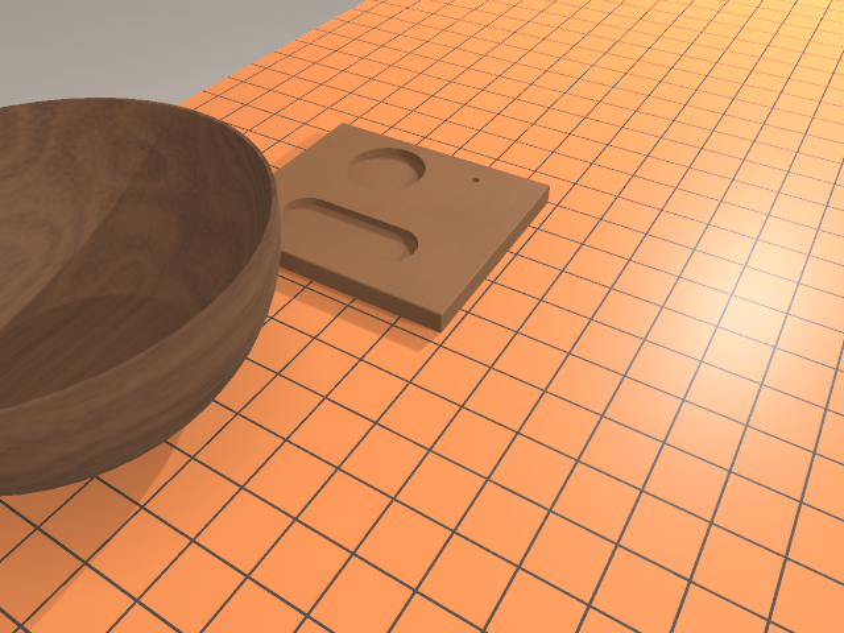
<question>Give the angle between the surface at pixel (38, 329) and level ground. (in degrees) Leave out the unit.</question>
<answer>0</answer>
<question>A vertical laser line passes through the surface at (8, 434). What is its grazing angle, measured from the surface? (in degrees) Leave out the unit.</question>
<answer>2</answer>
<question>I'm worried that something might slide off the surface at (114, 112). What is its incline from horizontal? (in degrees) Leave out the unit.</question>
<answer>88</answer>
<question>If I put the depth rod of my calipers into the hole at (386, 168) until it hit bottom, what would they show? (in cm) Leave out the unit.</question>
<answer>0.5</answer>
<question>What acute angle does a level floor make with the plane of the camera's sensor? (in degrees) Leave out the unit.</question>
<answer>47</answer>
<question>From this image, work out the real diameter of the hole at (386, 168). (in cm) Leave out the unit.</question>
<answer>4.7</answer>
